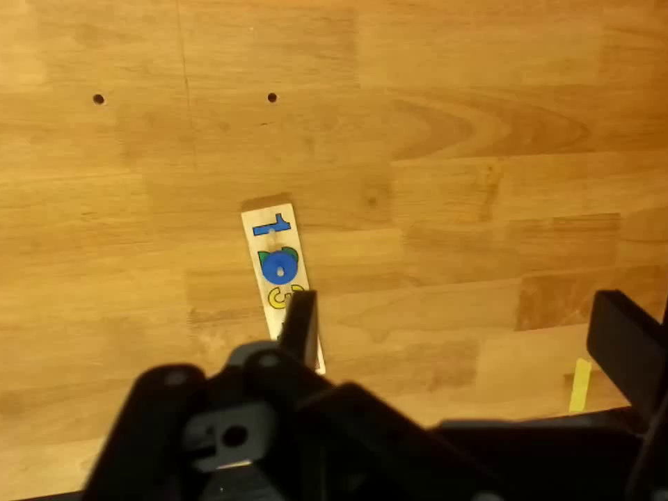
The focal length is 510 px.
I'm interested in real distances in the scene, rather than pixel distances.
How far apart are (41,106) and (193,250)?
0.623ft

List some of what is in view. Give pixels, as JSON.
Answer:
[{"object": "ring", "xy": [270, 271]}]

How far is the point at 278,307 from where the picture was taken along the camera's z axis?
575 millimetres

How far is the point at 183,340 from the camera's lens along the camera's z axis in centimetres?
58.4

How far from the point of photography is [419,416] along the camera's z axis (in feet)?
2.17

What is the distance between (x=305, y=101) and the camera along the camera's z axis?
20.18 inches

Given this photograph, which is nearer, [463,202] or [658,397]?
[658,397]

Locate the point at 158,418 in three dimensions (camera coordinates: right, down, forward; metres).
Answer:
(-0.032, 0.031, 0.096)

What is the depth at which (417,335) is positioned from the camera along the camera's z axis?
0.62 metres

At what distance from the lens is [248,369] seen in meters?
0.11

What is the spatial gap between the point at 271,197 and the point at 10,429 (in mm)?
394

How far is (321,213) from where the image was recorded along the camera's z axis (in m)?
0.55

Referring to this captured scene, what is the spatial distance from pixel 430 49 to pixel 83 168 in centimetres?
36.0

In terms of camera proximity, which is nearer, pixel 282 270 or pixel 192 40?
pixel 192 40

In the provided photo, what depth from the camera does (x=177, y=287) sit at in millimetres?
562

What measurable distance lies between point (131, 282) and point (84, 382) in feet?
0.44

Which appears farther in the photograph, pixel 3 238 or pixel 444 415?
pixel 444 415

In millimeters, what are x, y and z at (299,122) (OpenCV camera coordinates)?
(-34, -130, 519)
